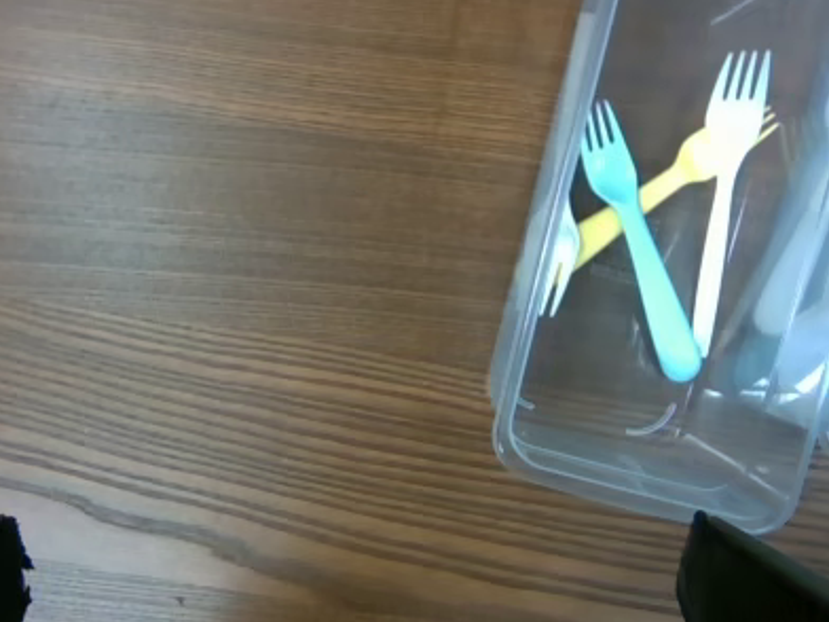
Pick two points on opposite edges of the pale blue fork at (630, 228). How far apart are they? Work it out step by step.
True size: about 16.0 cm
Edge pixels: (590, 114), (685, 382)
Apparent size = sqrt((685 - 590)^2 + (382 - 114)^2) = 284 px
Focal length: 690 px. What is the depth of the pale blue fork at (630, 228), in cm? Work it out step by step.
Distance from the camera = focal length * true size / apparent size = 690 * 16.0 / 284 = 38.9 cm
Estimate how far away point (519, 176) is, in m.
0.387
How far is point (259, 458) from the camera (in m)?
0.397
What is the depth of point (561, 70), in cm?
38.5
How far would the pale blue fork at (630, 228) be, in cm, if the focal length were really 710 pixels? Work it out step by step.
Distance from the camera = focal length * true size / apparent size = 710 * 16.0 / 284 = 40.0 cm
